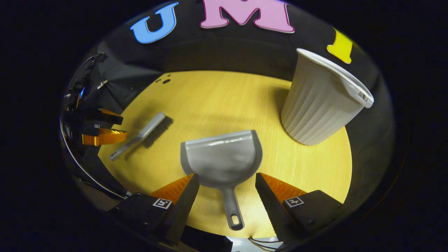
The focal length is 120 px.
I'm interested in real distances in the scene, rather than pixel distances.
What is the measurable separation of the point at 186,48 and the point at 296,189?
2.137ft

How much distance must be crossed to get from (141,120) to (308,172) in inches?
25.52

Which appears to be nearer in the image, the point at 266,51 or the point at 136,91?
the point at 266,51

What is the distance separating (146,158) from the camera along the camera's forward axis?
292mm

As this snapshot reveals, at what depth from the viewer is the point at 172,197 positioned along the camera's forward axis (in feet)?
0.265

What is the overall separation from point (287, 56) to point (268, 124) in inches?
13.47

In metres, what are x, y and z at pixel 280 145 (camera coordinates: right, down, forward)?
(0.156, 0.054, 0.281)

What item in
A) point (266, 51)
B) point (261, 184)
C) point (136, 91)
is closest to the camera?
point (261, 184)

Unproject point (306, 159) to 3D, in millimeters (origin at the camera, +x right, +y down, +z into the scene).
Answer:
(232, 100, 245)

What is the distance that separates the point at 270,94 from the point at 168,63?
1.875 ft

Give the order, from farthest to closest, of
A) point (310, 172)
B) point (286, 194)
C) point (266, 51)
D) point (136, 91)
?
1. point (136, 91)
2. point (266, 51)
3. point (310, 172)
4. point (286, 194)

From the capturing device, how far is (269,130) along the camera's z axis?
31.0 centimetres

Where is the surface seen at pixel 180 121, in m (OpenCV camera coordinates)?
(-0.152, -0.028, 0.360)

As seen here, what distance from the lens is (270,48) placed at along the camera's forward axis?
30.4cm

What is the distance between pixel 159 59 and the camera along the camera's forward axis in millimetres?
427

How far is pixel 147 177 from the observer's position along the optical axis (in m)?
0.257

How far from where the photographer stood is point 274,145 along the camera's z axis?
284 mm

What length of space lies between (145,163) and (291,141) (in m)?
0.463

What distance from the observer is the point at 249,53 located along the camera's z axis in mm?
369

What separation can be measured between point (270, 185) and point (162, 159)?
0.303 meters

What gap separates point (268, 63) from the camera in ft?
1.274

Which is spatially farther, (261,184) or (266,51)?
(266,51)

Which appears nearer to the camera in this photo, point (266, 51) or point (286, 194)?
point (286, 194)
